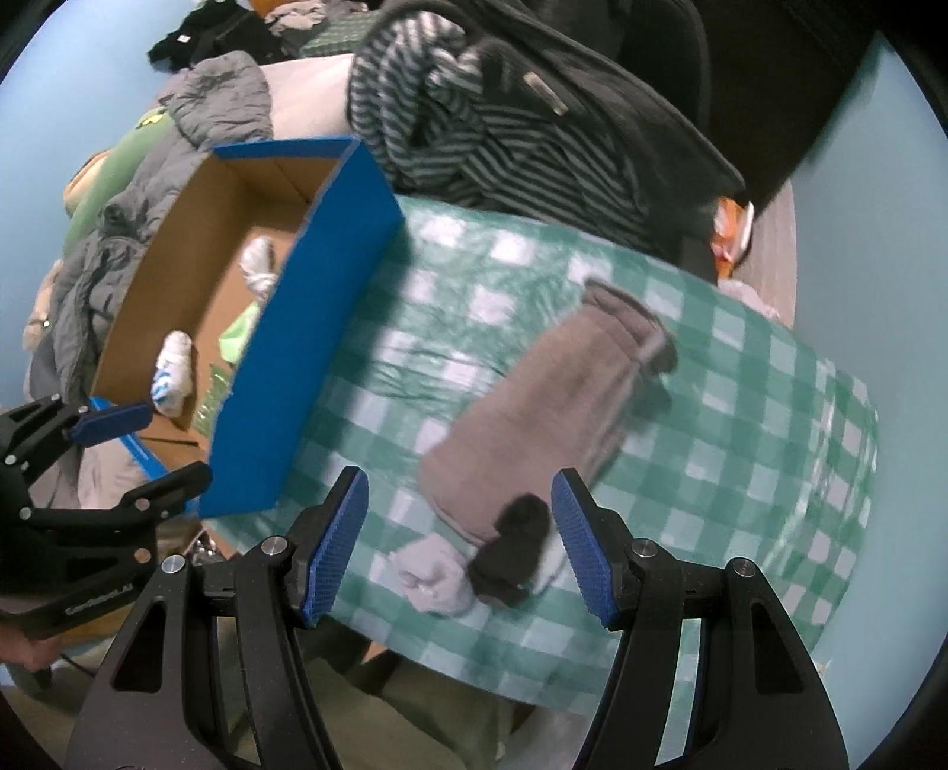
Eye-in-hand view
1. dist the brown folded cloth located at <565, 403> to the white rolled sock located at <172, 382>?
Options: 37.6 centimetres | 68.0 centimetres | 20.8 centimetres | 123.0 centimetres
37.6 centimetres
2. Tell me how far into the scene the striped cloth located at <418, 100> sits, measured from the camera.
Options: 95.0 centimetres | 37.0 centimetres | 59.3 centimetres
37.0 centimetres
